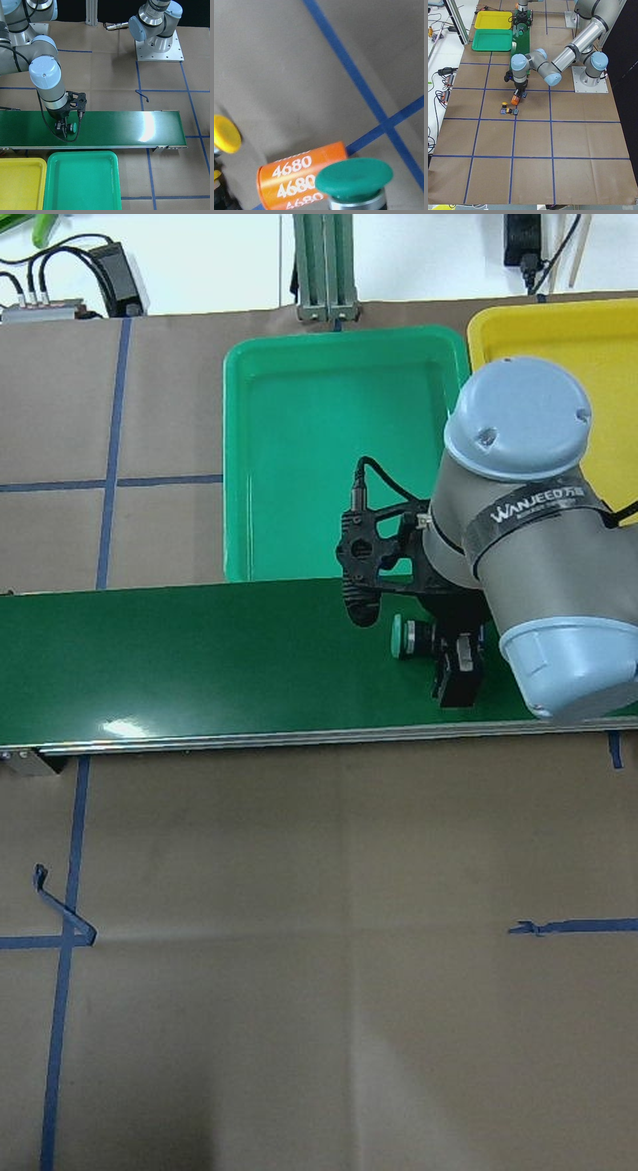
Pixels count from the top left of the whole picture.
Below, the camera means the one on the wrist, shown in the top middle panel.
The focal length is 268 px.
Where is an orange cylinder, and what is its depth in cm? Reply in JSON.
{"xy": [299, 182], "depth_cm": 22.8}
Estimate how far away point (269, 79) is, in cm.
25.5
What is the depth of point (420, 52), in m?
0.249
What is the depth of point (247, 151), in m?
0.267
